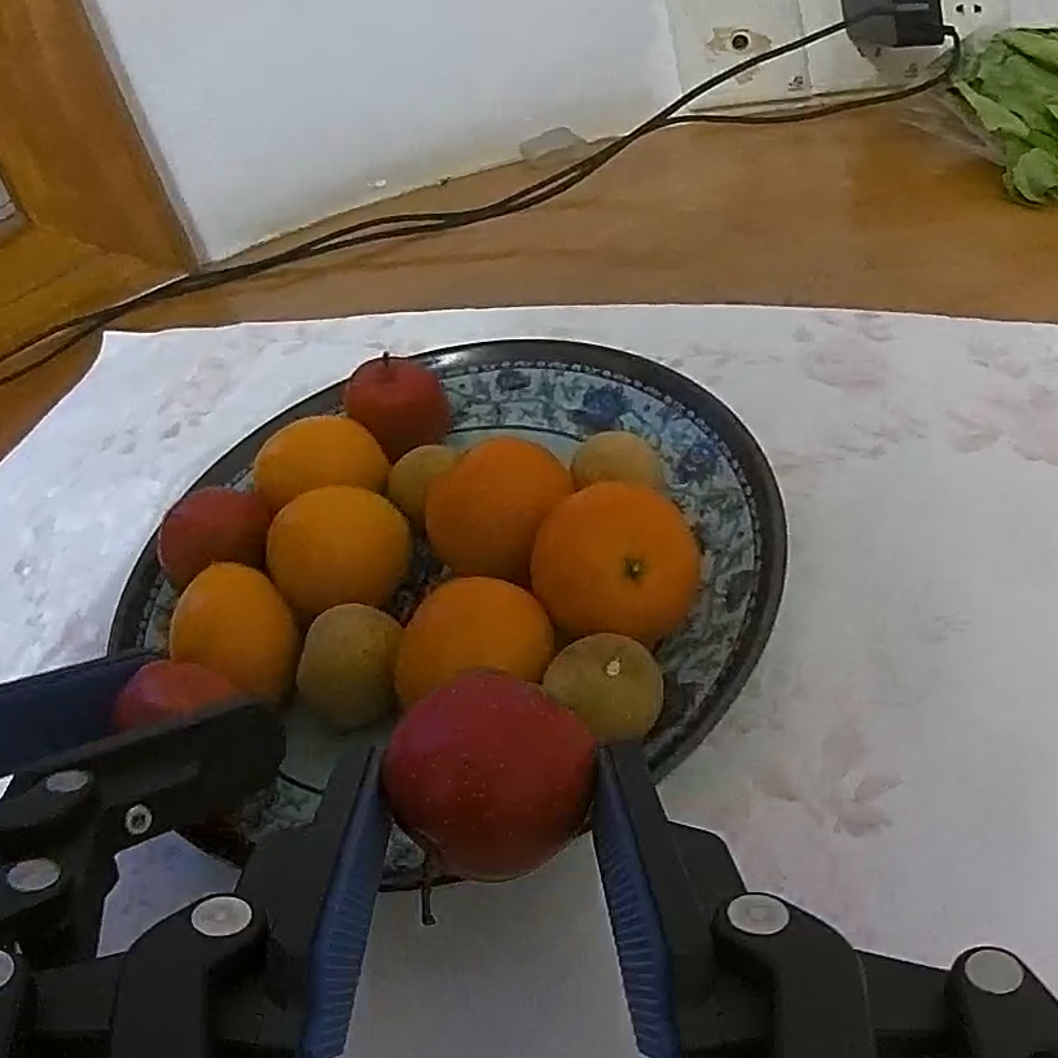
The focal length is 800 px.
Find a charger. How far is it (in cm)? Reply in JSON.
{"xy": [885, 9], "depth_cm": 33.3}
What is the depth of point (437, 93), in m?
0.43
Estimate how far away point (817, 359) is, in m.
0.24
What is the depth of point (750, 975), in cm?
6.9
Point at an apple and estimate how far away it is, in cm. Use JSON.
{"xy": [490, 768], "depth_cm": 10.4}
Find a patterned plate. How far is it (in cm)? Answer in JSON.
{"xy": [554, 394], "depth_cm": 23.8}
